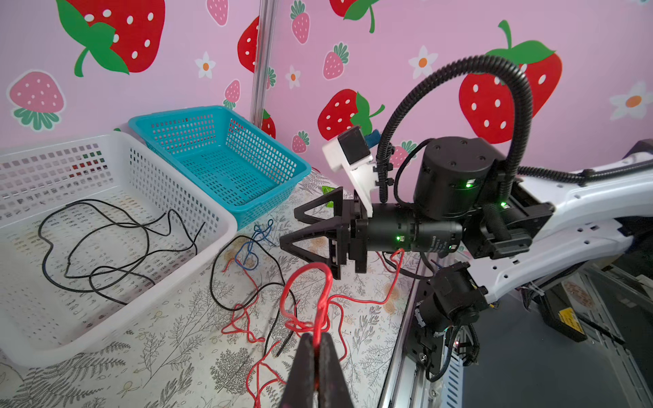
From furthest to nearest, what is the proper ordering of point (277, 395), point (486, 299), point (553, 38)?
point (553, 38) > point (486, 299) > point (277, 395)

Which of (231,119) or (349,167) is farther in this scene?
(231,119)

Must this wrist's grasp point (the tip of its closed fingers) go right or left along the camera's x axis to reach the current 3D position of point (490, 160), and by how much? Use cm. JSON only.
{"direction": "right", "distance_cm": 14.3}

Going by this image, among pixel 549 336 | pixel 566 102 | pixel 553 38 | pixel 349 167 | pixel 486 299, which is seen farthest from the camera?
pixel 549 336

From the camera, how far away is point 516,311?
57.5 cm

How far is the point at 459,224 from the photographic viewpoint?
0.22m

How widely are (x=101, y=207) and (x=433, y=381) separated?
0.68 metres

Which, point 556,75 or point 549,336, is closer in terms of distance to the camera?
point 556,75

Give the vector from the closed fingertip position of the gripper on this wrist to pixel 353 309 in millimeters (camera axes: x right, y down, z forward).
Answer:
(69, 133, 361)

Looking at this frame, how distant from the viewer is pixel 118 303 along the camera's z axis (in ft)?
1.13

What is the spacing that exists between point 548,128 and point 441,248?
1.550ft

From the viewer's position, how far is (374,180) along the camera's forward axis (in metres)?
0.22

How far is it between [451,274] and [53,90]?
0.75m

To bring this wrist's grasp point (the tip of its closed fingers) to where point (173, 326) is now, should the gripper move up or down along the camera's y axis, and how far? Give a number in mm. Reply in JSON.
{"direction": "down", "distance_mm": 114}

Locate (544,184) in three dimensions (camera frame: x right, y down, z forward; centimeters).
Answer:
(23.1, -2.6, 23.3)

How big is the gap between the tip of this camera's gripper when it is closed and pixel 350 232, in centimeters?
15.7

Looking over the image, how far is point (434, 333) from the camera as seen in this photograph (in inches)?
17.64

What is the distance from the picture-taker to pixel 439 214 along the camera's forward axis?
0.22 m

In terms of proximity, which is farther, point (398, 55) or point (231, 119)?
point (231, 119)

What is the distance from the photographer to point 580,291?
27.54 inches

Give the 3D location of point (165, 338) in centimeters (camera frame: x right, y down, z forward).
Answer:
(-22.7, 17.5, 33.8)

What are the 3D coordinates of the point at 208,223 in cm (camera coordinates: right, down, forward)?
(-19.9, 2.0, 41.3)

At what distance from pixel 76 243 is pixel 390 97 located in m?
0.72

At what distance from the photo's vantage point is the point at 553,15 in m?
0.41

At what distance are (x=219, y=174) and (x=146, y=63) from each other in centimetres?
25.9

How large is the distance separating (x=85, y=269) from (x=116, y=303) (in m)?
0.08

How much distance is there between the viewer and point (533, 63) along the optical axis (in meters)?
0.45
